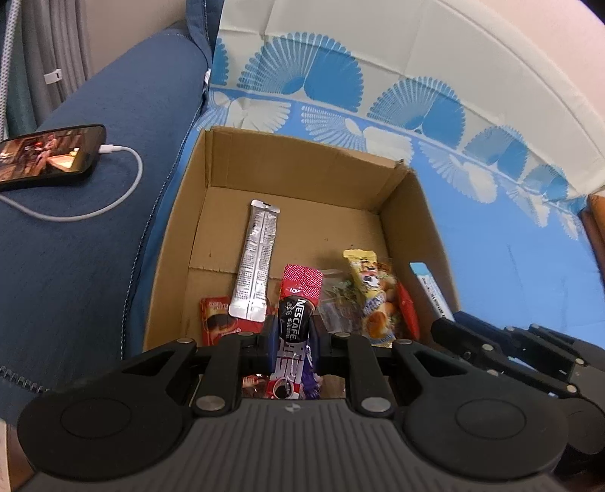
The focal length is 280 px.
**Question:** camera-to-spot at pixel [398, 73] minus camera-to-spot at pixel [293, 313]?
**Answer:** Just about 13.3 inches.

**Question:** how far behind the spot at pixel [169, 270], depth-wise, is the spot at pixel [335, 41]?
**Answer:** 8.6 inches more distance.

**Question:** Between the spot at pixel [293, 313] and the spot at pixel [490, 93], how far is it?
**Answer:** Roughly 28.9 inches.

